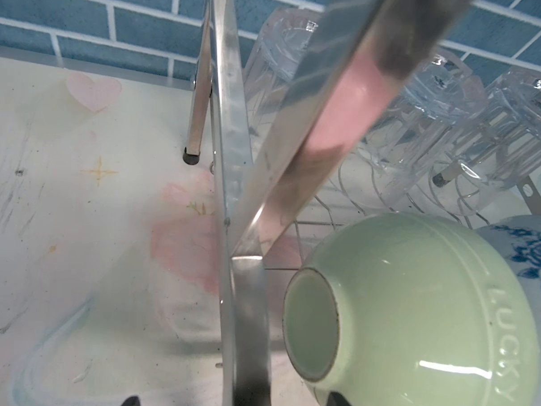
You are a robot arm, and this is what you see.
In this image, which is closer: the point at <320, 385> or the point at <51, 46>?
=> point at <320, 385>
Camera distance of the point at <286, 201>, in mm?
=> 74
What's the distance to the point at <157, 109> from the camera position, in mm?
=> 314
Where along the depth axis is the point at <182, 21>, counting from the camera, in mm?
=> 324
